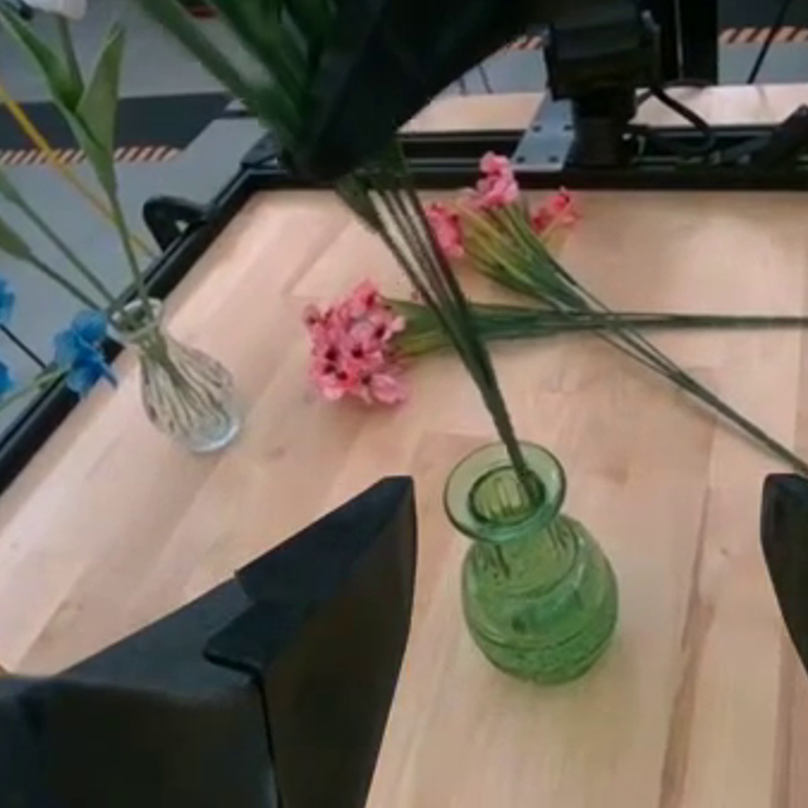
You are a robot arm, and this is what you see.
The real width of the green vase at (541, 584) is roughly 6.7 cm.
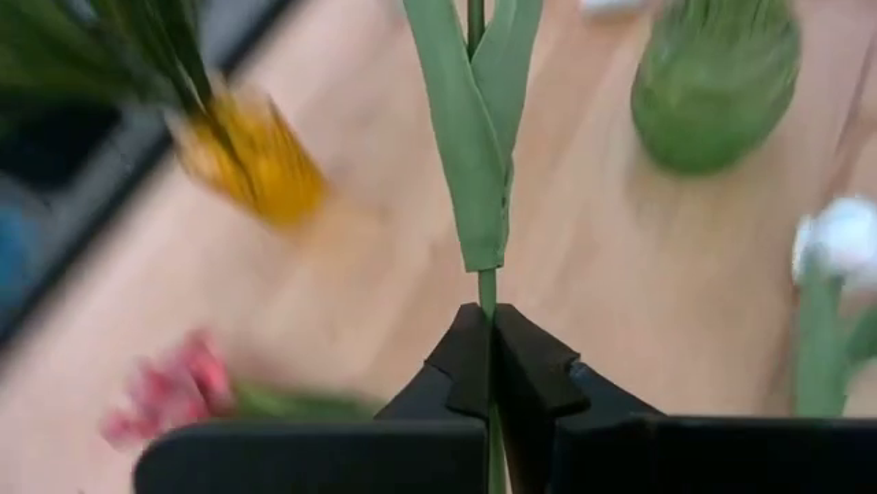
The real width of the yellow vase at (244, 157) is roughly 6.4 cm.
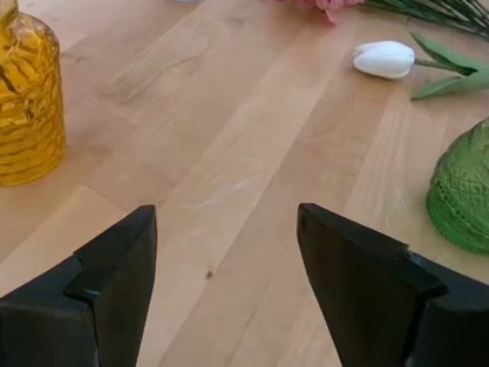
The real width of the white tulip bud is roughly 2.9 cm.
